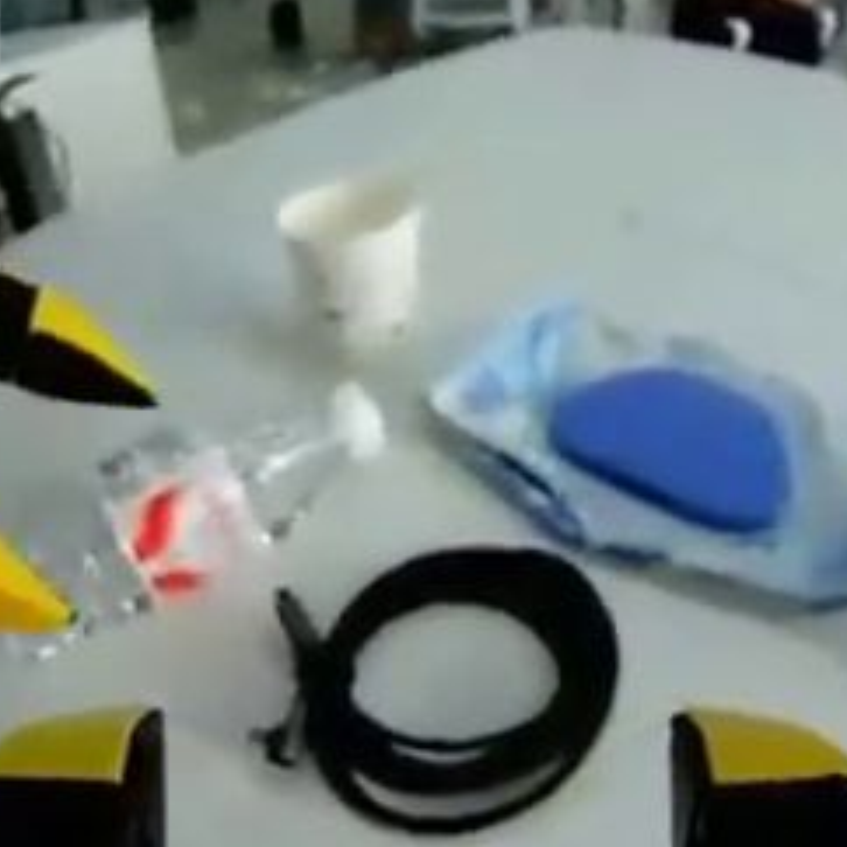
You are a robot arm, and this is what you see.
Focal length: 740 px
open gripper how much for the paper cup?
[a] 6 centimeters
[b] 9 centimeters
a
The bottle located at (187,512) to the paper cup located at (358,302), how far?
[a] 25 centimeters
[b] 14 centimeters
b
